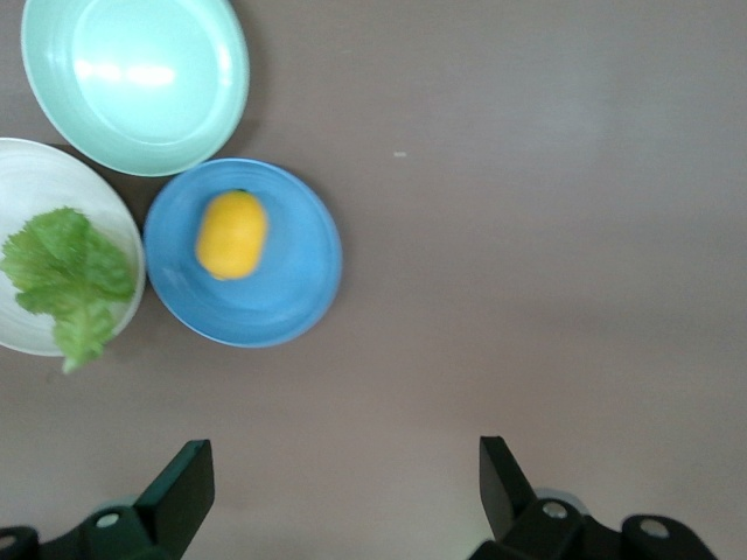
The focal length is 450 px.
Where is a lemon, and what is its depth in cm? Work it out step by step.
Pixel: (231, 233)
Edge pixels: (220, 278), (245, 191)
Size in pixels = sqrt((245 - 220)**2 + (278 - 191)**2) = 91 px
True size ~ 8.6 cm
Depth = focal length * true size / size in pixels = 450 * 8.6 / 91 = 42.5 cm
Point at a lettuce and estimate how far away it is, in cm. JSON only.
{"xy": [70, 281], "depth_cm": 43.7}
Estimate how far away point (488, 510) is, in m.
0.14
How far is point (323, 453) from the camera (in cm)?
55.4
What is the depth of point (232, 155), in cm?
44.7
